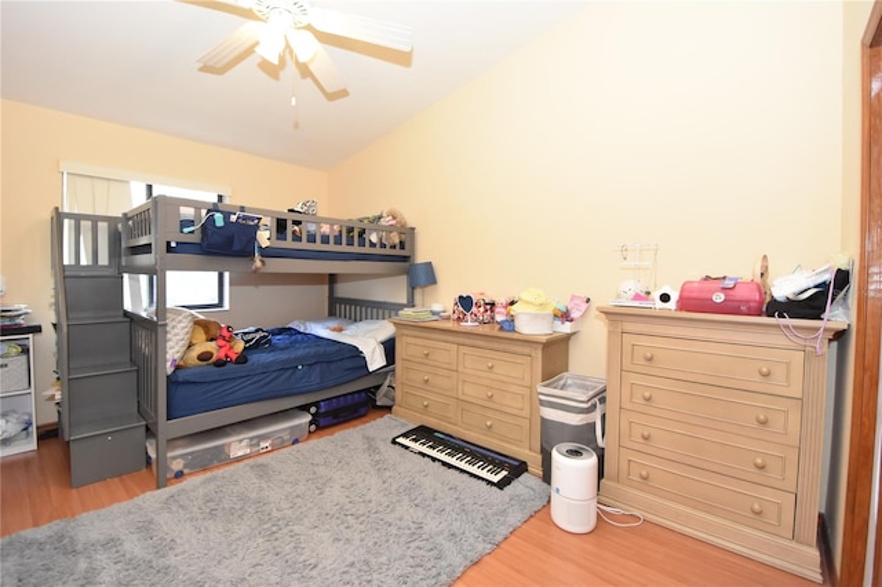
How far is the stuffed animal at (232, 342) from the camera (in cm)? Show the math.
Endpoints: (222, 324), (222, 365)
Real size ≈ 29.9 cm
Size in pixels = 365 - 324 = 41 px
Focal length ≈ 400 px
Distance = focal length * real size / size in pixels = 400 * 29.9 / 41 = 291.7 cm
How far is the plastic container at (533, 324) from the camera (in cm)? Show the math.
Endpoints: (514, 323), (554, 323)
Real size ≈ 26.7 cm
Size in pixels = 554 - 514 = 40 px
Distance = focal length * real size / size in pixels = 400 * 26.7 / 40 = 267.0 cm
